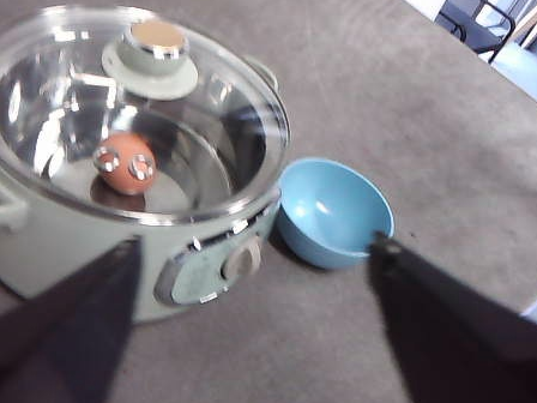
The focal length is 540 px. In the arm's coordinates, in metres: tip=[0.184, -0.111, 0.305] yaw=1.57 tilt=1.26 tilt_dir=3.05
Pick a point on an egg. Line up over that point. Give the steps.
Egg: pixel (125, 163)
Where the gripper would land: below the picture
Offset right in the picture ≈ -0.048 m
Offset up in the picture ≈ 0.249 m
Picture right, in the arm's axes = (cos(yaw), sin(yaw)) = (cos(1.57), sin(1.57)) = (0.001, 1.000)
Picture up, in the arm's axes = (-sin(yaw), cos(yaw)) = (-1.000, 0.001)
Move = offset right × picture right + offset up × picture up = -0.048 × (0.001, 1.000) + 0.249 × (-1.000, 0.001) = (-0.249, -0.048) m
New position = tip + move = (0.184, -0.111) + (-0.249, -0.048) = (-0.065, -0.159) m
Distance to move = √((-0.249)² + (-0.048)²) = 0.254 m
Lined up before moving (within 0.02 m)? 0.254 ≥ 0.02, so no
